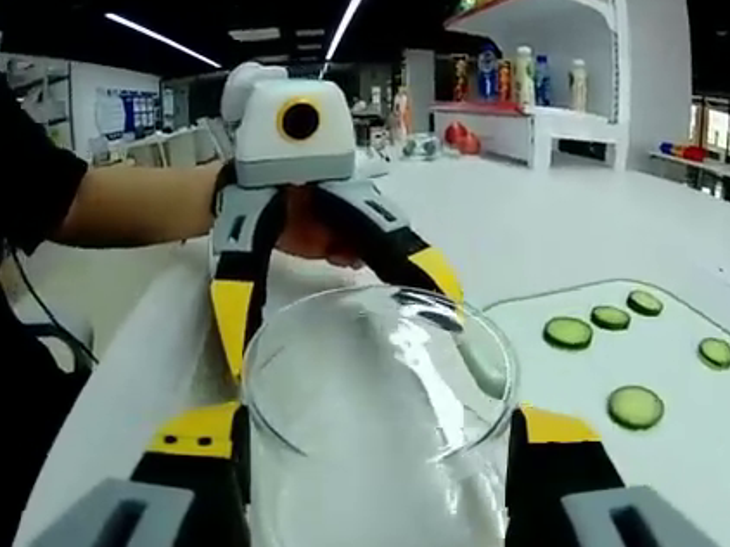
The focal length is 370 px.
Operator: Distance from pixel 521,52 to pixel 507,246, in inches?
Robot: 30.8 in
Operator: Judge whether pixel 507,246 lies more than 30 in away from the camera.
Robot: No
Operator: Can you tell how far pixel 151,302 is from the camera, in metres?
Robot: 0.277 m
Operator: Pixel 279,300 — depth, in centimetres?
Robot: 28.5 cm
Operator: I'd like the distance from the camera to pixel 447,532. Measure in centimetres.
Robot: 10.8 cm
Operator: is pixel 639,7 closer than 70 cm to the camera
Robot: No
